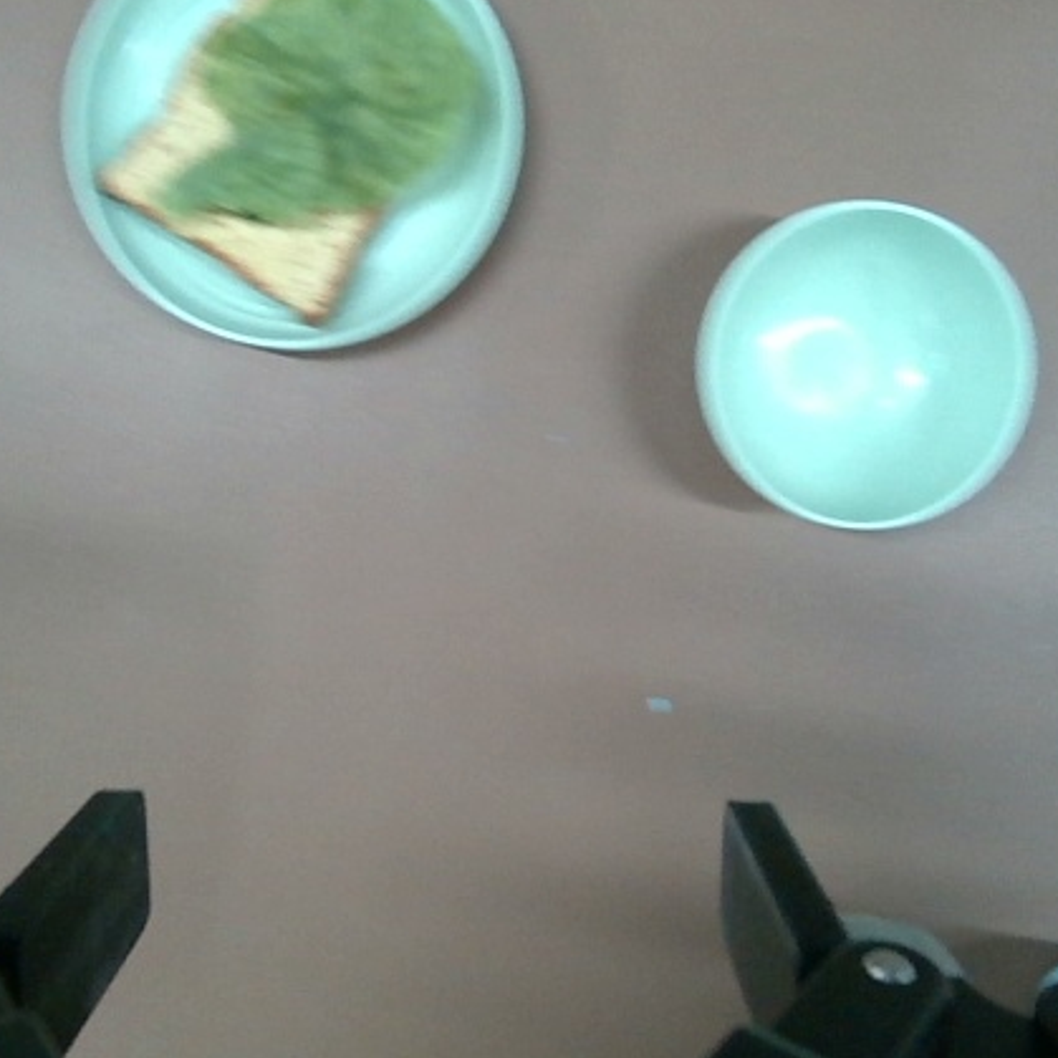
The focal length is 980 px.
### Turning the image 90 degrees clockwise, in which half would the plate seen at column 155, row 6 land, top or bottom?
top

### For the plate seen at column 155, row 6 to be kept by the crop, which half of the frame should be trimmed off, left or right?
right

